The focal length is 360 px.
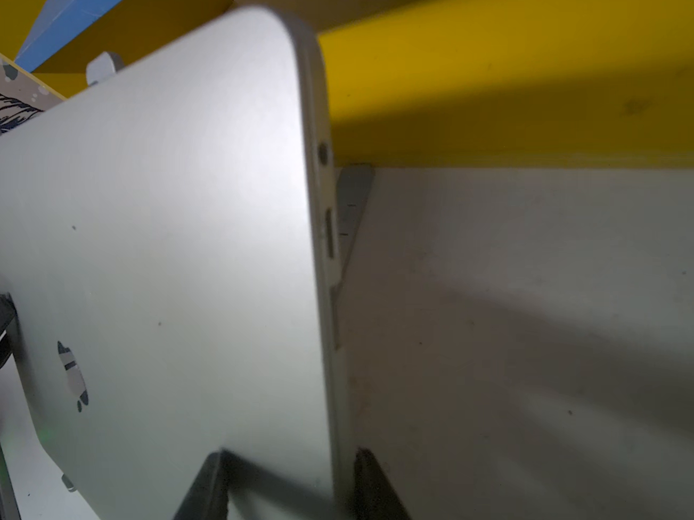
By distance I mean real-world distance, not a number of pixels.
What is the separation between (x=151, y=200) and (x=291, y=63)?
1.96 inches

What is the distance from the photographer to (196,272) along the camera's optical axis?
7.9 cm

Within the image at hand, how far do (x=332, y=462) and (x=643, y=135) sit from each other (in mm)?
159

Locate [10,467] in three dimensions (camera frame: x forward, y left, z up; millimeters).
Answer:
(307, 340, -197)

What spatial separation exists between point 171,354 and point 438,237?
0.130 m

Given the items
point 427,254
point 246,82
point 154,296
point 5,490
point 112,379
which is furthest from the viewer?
point 5,490

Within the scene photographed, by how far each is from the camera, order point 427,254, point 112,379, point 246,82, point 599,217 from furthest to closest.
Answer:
point 427,254, point 599,217, point 112,379, point 246,82

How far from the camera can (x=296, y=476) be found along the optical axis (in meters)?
0.076

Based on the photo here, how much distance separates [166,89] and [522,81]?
0.161 m

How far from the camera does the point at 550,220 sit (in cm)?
16.0

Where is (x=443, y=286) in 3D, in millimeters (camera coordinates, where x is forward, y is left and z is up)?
(171, -42, -11)

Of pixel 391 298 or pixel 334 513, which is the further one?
pixel 391 298

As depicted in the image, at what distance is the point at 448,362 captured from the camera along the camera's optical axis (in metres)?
0.160

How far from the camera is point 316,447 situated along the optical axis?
0.071 meters

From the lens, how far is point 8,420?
1.132 ft

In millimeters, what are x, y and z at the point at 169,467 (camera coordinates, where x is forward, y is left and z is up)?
(111, 60, -65)

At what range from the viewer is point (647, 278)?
0.140 m

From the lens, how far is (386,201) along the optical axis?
0.658 feet

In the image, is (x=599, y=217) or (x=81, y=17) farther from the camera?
(x=81, y=17)

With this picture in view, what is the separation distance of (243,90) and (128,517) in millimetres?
181

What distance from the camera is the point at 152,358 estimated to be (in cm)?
10.1

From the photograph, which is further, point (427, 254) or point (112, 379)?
point (427, 254)
